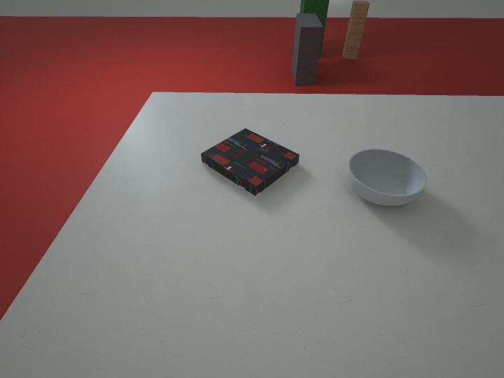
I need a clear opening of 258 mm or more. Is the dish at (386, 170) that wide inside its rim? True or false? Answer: false
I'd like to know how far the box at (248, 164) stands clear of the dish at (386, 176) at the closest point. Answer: 90 mm
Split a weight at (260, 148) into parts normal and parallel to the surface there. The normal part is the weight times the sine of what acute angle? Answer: 90 deg
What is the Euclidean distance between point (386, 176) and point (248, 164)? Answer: 250 mm
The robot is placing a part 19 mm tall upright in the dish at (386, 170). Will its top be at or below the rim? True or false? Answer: true
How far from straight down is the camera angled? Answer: 47 deg
